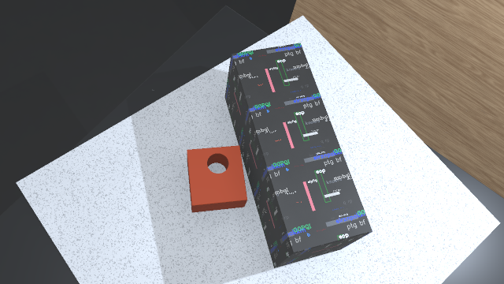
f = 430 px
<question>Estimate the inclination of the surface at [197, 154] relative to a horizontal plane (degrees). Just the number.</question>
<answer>0</answer>
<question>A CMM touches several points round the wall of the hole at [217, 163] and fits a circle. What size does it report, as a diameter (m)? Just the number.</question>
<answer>0.024</answer>
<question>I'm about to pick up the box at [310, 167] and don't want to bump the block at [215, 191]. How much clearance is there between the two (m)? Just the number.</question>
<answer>0.005</answer>
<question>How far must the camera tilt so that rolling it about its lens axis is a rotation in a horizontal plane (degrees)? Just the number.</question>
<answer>25</answer>
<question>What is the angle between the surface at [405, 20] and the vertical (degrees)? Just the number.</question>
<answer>0</answer>
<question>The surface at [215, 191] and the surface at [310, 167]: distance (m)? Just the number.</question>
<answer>0.111</answer>
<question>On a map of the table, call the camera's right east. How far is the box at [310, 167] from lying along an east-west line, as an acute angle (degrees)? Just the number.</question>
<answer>74</answer>
